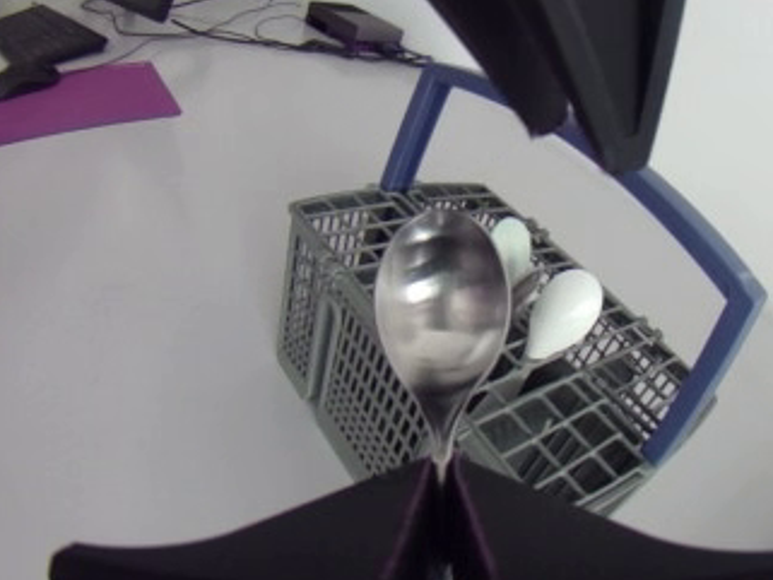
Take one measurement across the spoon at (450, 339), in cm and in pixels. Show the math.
True size ≈ 2.5 cm
Edge pixels: (390, 365), (508, 316)
Size in the image = √((508 − 390)² + (365 − 316)²) = 128 px
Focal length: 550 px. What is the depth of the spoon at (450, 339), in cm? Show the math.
Depth = focal length × true size ÷ size in the image = 550 × 2.5 ÷ 128 = 10.7 cm
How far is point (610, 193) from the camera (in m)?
0.79
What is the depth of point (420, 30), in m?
1.04
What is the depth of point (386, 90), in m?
0.85
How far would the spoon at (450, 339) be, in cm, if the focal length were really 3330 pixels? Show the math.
Depth = focal length × true size ÷ size in the image = 3330 × 2.5 ÷ 128 = 65.0 cm
